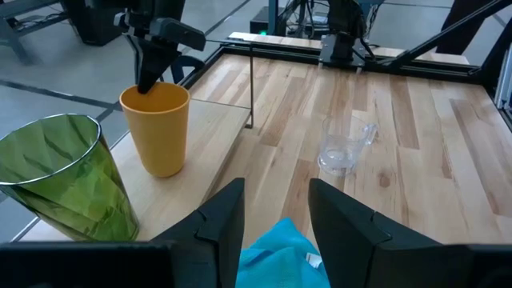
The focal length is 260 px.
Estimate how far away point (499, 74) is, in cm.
63.8
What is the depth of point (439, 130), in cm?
55.1
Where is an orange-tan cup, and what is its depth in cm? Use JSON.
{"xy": [157, 147], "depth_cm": 34.2}
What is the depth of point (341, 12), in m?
0.68
